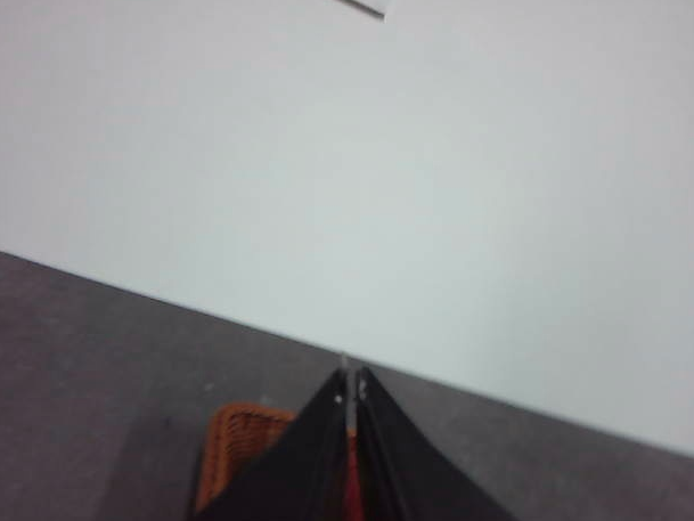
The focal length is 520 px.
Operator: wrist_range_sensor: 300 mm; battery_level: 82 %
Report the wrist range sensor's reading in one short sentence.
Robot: The wrist range sensor reads 300 mm.
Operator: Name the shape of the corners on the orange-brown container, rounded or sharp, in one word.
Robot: Rounded
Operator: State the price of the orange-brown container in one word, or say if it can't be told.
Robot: Unknown
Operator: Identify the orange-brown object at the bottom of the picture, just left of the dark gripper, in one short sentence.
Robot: It looks like a basket or bin, partly hidden by the gripper.
Operator: So how far away from us is the spot at pixel (177, 407) in this picture? I need it in m. Round it.
Robot: The estimated depth of the spot at pixel (177, 407) from the camera is 0.52 metres.
